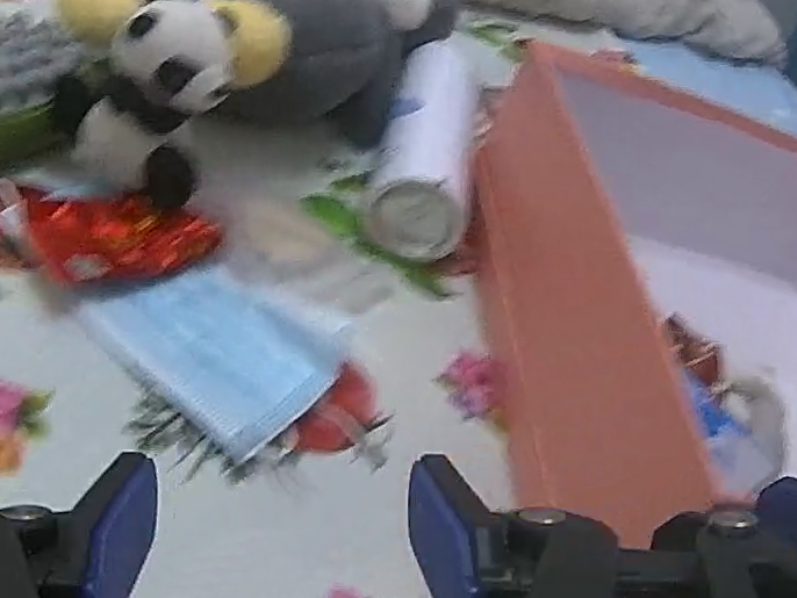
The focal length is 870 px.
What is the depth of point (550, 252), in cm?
41.9
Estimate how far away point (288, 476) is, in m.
0.366
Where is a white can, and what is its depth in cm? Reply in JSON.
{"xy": [418, 185], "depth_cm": 47.4}
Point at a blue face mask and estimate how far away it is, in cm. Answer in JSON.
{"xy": [238, 364], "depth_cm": 39.8}
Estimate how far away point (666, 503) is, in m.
0.277
